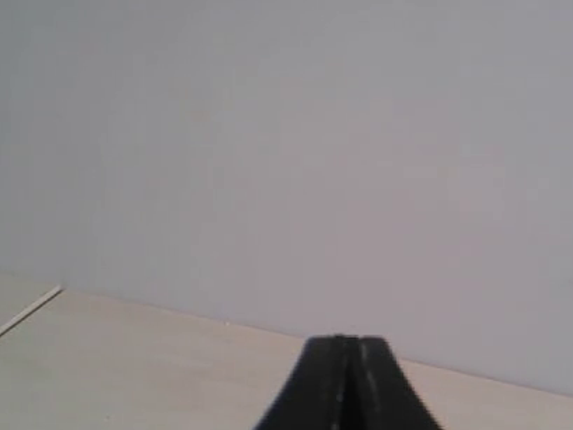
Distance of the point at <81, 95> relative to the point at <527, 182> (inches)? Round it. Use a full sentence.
The distance of the point at <527, 182> from the point at <81, 95> is about 15 inches.
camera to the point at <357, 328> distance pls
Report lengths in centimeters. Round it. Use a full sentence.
The estimated depth of the point at <357, 328> from the camera is 65 centimeters.
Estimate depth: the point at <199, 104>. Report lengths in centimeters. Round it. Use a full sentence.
From the lens, the point at <199, 104> is about 60 centimeters away.
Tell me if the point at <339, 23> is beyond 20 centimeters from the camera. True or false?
True
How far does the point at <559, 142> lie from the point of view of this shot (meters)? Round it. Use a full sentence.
The z-distance from the camera to the point at <559, 142> is 0.53 meters.
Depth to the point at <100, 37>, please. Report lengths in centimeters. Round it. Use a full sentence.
The point at <100, 37> sits 60 centimeters from the camera.
